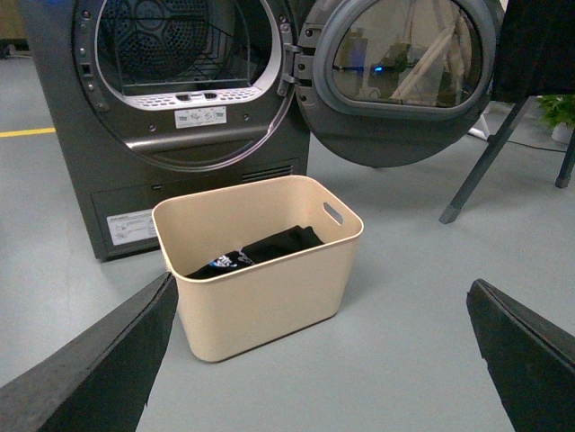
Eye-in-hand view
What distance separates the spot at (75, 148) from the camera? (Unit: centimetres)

75.2

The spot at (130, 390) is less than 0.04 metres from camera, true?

no

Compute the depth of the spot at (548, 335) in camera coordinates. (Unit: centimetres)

7.7

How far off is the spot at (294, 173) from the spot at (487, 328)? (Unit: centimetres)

93.3

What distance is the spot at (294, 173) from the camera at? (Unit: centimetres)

101.0

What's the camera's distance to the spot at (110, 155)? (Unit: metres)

0.791

